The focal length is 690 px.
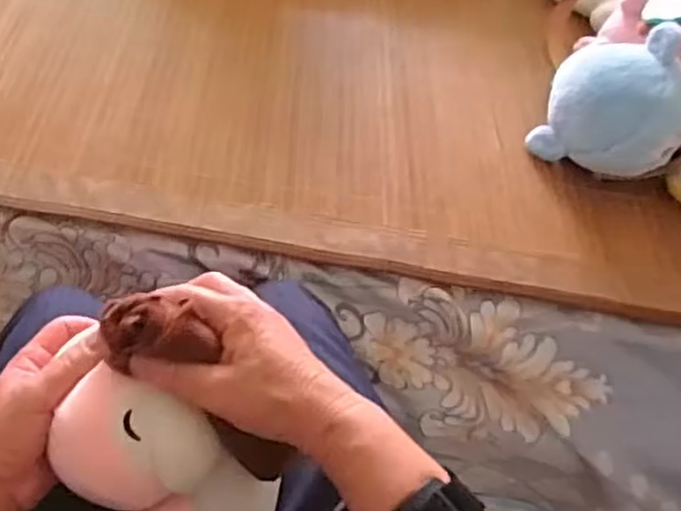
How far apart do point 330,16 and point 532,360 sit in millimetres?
489

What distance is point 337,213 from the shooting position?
2.344 ft

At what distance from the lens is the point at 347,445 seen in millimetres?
379

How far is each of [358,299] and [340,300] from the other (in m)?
0.017

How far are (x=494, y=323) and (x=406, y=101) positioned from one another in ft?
0.923

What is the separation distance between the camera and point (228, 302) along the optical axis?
1.350 ft

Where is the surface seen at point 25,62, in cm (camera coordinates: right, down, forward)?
(-36.4, -22.1, 73.1)

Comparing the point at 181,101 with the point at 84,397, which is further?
the point at 181,101

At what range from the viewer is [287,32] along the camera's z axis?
85.9 centimetres

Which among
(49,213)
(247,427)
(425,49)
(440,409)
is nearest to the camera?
(247,427)

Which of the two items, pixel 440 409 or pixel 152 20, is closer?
pixel 440 409

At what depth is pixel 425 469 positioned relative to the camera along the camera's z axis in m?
0.388

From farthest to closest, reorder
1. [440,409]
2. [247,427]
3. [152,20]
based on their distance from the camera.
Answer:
[152,20], [440,409], [247,427]

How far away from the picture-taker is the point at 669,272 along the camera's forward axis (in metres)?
0.761

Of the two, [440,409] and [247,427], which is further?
[440,409]

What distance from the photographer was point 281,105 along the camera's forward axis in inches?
30.89

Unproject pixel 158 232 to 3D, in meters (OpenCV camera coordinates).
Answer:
(-0.176, -0.022, 0.653)

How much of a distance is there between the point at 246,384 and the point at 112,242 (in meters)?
0.322

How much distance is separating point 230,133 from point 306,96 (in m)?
0.113

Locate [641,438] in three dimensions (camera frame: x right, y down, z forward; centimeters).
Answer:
(28.8, 17.4, 78.6)

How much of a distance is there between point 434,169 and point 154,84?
1.074 feet

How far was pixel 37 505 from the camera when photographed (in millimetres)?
425

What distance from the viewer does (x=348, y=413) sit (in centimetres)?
38.8
